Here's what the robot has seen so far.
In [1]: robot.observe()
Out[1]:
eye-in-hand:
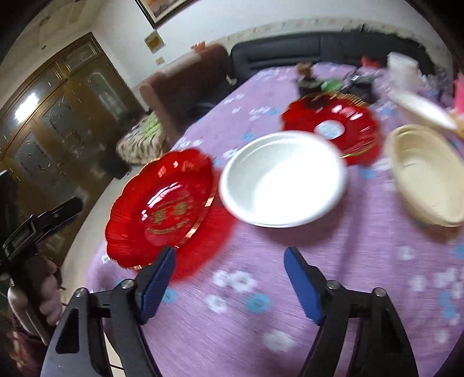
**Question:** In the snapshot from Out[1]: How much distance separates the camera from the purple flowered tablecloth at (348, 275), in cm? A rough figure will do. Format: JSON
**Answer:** {"value_cm": 13}

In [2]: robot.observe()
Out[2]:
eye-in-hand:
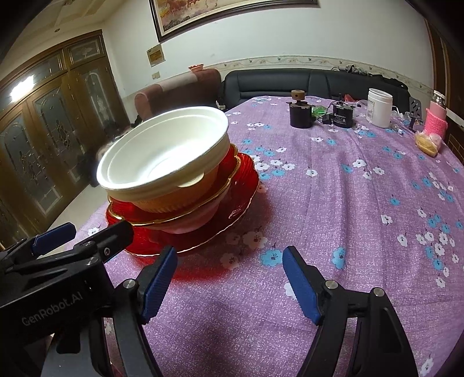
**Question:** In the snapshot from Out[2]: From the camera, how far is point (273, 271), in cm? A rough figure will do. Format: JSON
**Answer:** {"value_cm": 16}

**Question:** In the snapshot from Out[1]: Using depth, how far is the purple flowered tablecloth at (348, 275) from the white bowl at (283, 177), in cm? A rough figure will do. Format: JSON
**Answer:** {"value_cm": 14}

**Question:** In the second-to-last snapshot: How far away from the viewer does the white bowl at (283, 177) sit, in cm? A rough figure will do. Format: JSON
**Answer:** {"value_cm": 22}

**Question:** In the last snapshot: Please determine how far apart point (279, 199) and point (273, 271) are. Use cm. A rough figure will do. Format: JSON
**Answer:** {"value_cm": 10}

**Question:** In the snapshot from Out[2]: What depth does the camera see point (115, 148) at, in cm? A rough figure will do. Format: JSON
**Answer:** {"value_cm": 19}

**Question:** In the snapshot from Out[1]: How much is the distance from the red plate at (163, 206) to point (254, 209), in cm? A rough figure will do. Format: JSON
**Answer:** {"value_cm": 15}

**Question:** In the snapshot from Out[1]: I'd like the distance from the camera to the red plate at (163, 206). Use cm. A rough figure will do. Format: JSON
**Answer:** {"value_cm": 27}

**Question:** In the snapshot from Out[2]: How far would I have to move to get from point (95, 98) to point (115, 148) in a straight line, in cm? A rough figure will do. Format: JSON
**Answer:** {"value_cm": 327}

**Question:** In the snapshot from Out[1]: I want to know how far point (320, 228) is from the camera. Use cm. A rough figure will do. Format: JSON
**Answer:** {"value_cm": 17}

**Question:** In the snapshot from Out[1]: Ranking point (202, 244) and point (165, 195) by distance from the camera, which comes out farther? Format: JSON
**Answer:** {"value": "point (165, 195)"}

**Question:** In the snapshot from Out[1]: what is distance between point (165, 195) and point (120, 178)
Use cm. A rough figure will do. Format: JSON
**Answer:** {"value_cm": 270}

